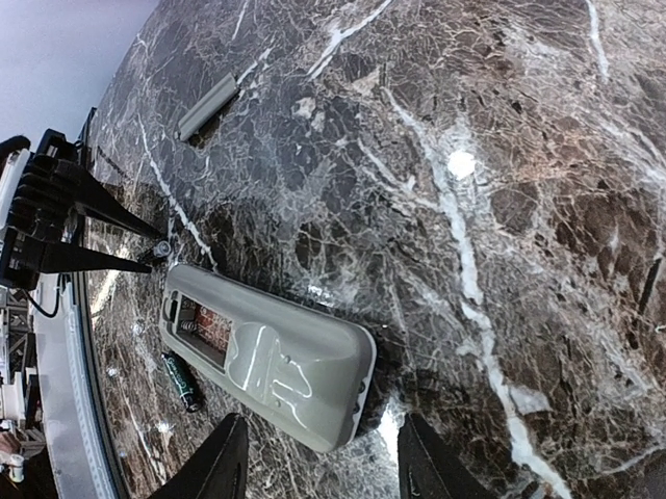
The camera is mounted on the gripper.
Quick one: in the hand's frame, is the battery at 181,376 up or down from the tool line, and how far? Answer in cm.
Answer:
Move 6.1 cm down.
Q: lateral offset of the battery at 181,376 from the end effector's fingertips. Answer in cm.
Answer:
Close to 8.4 cm left.
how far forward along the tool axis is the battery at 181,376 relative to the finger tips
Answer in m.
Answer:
0.076 m from the fingertips.
